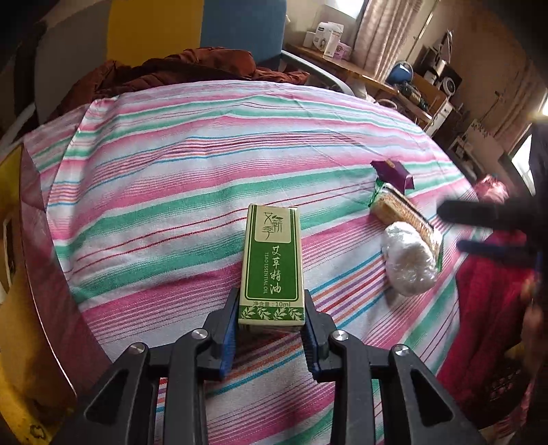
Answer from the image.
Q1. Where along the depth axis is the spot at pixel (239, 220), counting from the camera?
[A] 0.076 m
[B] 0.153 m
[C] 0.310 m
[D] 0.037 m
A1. B

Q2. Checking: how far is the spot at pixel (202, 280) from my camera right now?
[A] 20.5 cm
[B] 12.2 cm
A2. B

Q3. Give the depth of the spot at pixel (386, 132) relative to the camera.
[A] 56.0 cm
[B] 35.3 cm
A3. B

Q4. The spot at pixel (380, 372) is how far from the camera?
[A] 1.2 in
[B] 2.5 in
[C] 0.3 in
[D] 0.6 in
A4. B

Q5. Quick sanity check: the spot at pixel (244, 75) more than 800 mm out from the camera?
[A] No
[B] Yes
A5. A

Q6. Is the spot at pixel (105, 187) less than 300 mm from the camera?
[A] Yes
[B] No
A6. A

